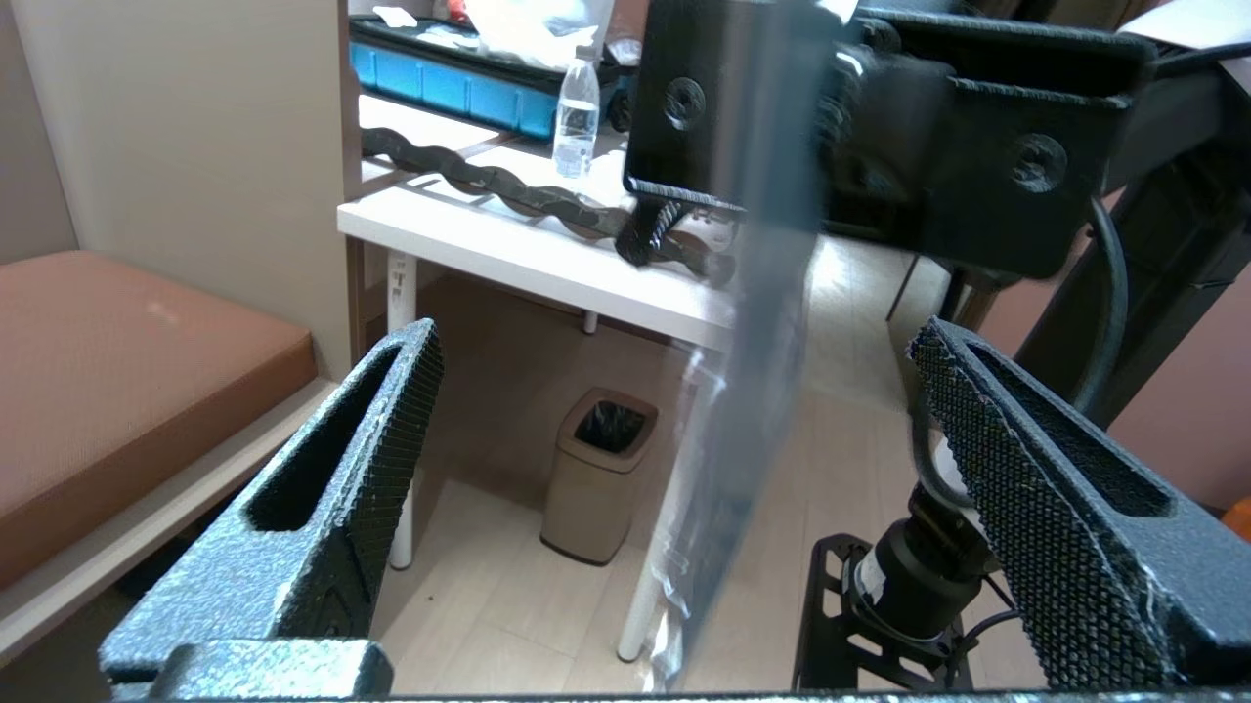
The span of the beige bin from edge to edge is 172 millimetres.
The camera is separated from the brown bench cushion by 771 millimetres.
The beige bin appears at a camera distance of 1173 millimetres.
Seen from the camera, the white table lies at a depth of 800 millimetres.
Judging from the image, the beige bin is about 360 millimetres long.
